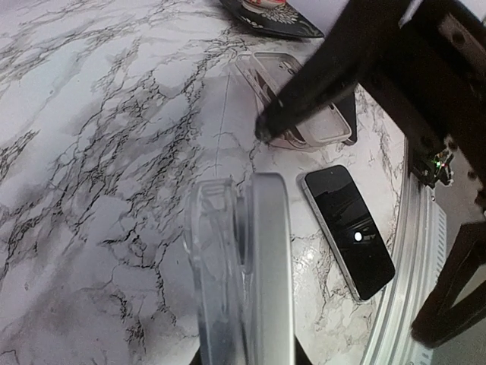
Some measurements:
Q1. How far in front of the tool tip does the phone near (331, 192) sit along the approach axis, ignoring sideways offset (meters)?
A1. approximately 0.174 m

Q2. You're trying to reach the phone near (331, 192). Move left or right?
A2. right

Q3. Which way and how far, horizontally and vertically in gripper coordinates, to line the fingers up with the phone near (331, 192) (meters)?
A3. 0.087 m right / 0.026 m down

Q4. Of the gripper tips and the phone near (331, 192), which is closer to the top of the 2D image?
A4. the phone near (331, 192)

